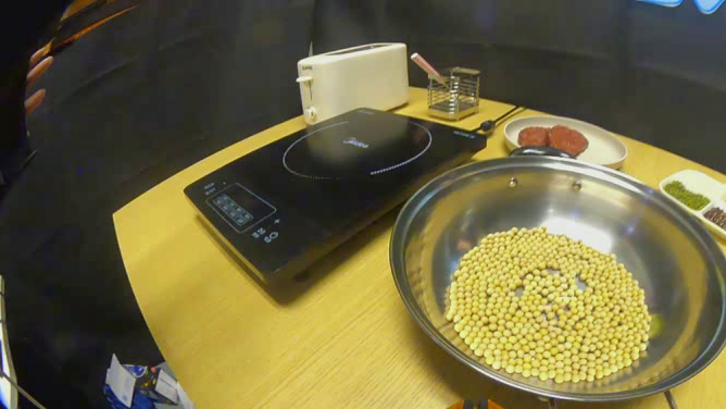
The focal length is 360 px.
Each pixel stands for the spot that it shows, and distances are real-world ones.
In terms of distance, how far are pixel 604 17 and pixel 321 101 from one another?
0.582 metres

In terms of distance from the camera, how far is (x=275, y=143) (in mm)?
507

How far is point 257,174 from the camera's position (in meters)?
0.424

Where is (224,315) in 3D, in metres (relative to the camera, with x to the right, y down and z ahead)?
(-0.138, 0.107, 0.299)

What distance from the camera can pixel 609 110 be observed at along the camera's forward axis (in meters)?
0.572

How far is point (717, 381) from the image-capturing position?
12.8 centimetres

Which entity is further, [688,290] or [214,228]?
[214,228]

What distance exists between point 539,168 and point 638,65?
1.538ft

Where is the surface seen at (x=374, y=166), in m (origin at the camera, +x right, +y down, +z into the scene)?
(0.011, -0.048, 0.395)

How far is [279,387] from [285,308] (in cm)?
8.4

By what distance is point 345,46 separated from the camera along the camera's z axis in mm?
945

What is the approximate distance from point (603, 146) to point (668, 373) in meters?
0.499

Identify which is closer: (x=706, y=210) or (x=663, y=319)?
(x=663, y=319)

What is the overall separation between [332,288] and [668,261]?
307 millimetres

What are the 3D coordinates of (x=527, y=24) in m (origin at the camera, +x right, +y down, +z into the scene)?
(0.311, -0.474, 0.624)

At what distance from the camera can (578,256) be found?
0.884 ft

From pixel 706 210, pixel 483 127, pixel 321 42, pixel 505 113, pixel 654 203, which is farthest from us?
pixel 321 42

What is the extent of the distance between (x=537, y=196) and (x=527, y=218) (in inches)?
1.11

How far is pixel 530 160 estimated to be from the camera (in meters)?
0.319

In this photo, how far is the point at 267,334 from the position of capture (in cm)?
27.2

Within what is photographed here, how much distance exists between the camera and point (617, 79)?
0.531 m

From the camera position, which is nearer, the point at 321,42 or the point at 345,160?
the point at 345,160

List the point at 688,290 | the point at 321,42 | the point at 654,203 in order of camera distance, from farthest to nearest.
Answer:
the point at 321,42, the point at 654,203, the point at 688,290
